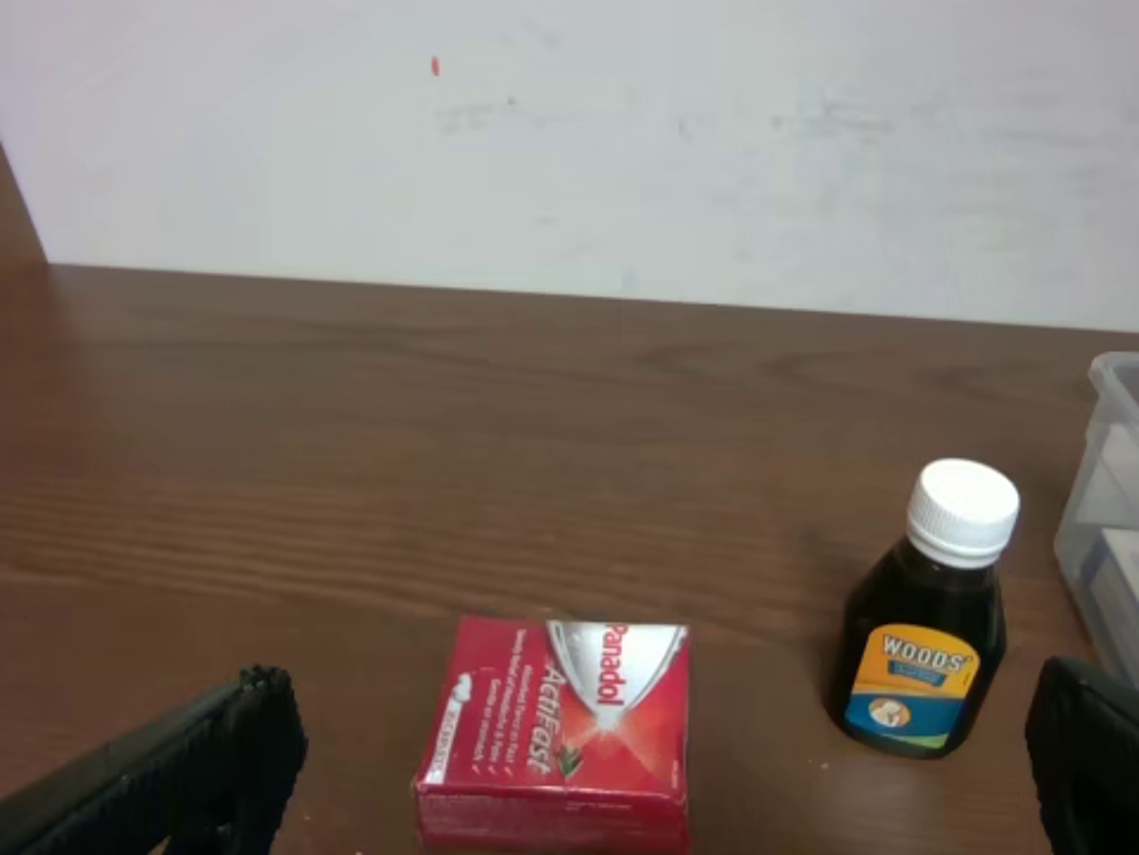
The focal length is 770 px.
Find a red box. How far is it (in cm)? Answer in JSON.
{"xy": [554, 770], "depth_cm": 23.8}
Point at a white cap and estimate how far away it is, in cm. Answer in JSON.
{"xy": [964, 502], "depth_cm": 22.9}
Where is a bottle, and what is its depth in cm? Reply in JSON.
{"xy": [921, 625], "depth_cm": 24.6}
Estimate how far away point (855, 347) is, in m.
0.56
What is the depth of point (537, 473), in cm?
42.2
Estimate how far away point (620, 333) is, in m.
0.57
